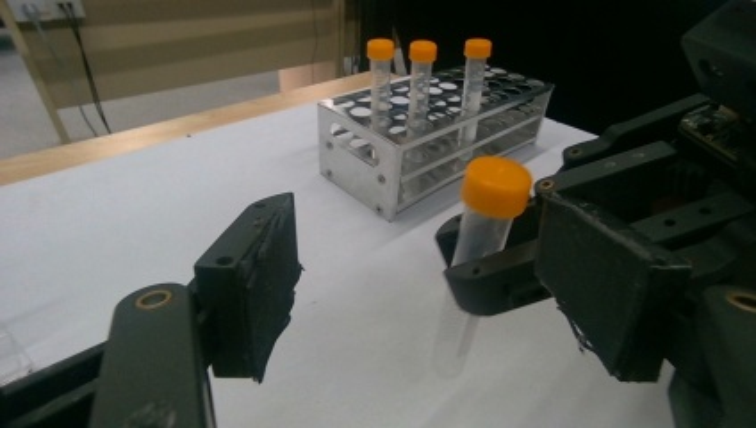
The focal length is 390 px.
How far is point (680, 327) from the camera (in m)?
0.07
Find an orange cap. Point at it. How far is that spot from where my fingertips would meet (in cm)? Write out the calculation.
Where the fingertips would meet: at (411, 220), depth ≈ 11.2 cm
Orange cap: at (496, 182), depth ≈ 11.8 cm
Forward = object depth - fingertip depth = 11.8 - 11.2 = 0.6 cm
Right of the fingertips ≈ 2.7 cm
Down from the fingertips ≈ -1.1 cm
Distance = √(forward² + right² + down²) = √(0.6² + 2.7² + (-1.1)²) = 3.0 cm
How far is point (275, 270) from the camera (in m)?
0.08
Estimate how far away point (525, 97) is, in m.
0.39
